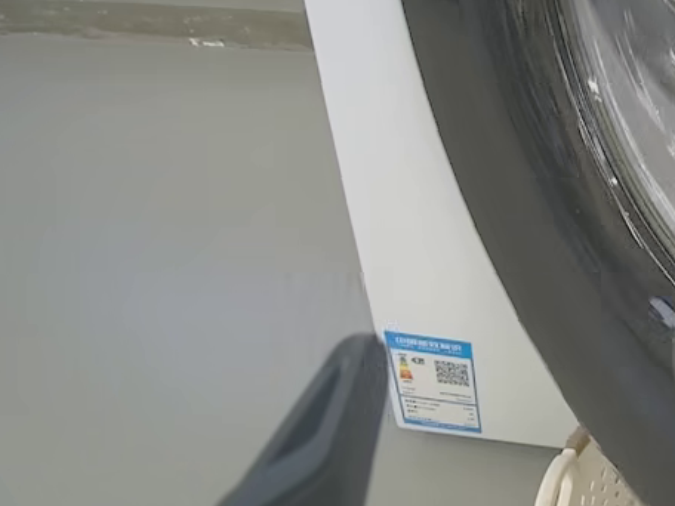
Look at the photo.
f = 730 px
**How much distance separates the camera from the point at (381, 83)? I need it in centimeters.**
About 39.1cm.

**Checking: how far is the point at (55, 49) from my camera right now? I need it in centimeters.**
124.3cm or so.

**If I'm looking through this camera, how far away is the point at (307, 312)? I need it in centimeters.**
I'd say 72.2cm.

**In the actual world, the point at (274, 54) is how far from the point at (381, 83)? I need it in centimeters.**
Around 77.9cm.

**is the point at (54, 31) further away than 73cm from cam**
Yes

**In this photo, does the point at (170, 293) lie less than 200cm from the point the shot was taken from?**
Yes

